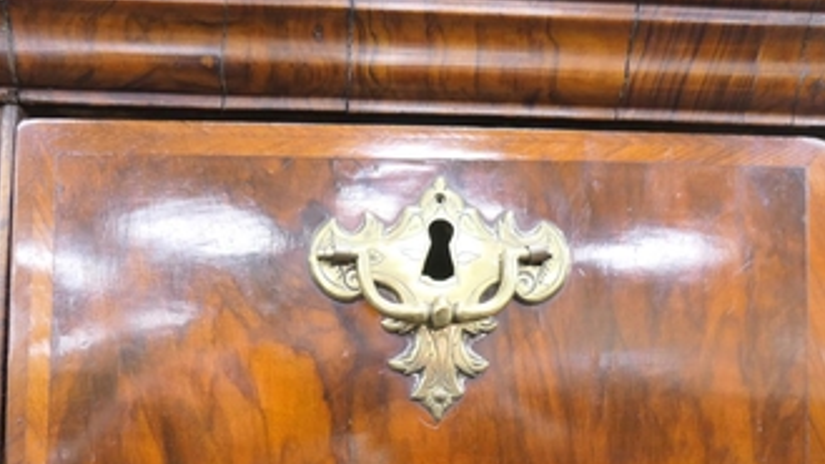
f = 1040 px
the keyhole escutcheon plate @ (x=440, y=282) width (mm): 91
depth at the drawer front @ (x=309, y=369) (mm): 383
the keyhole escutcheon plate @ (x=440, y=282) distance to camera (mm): 386
